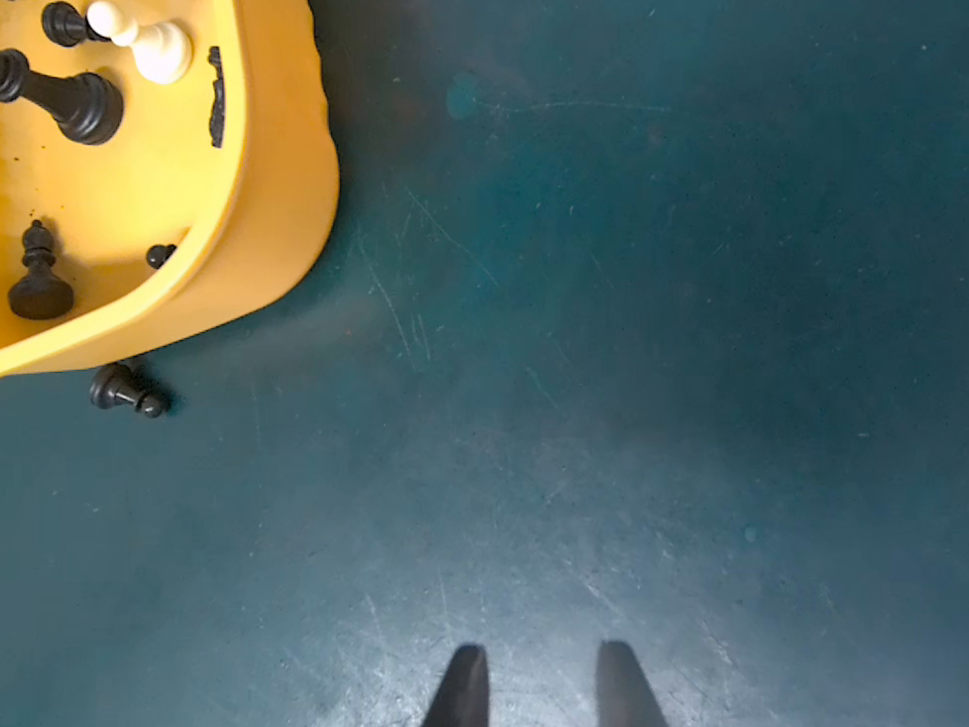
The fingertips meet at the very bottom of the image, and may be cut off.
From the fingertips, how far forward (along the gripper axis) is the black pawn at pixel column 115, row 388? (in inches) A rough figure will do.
5 inches
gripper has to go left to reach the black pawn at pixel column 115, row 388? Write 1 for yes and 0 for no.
1
